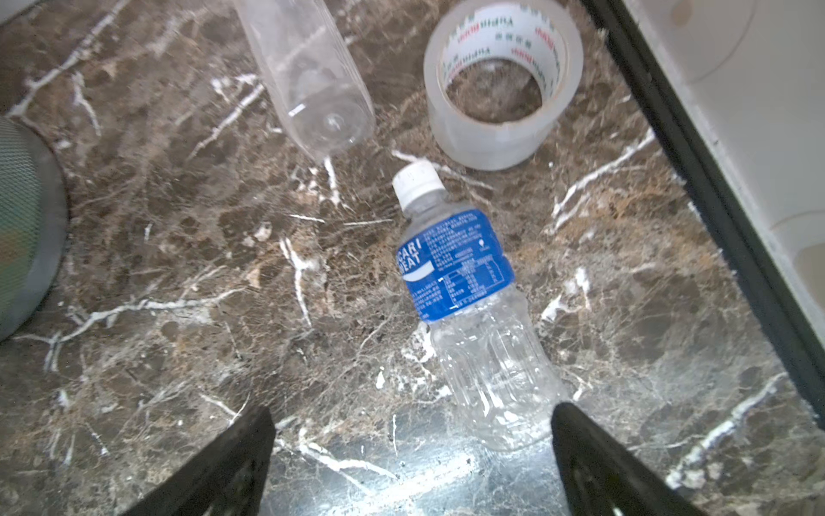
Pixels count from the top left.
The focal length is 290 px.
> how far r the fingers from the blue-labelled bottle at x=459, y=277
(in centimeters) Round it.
8 cm.
